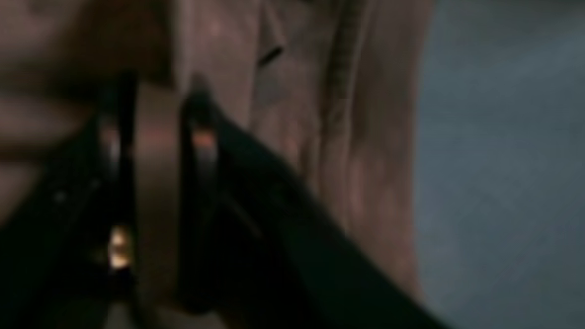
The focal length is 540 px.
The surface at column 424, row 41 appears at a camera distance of 170 mm.
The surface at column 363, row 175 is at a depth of 177 mm.
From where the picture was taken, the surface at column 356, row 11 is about 166 mm away.
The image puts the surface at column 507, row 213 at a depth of 187 mm.
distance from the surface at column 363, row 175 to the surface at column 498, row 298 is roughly 58 mm
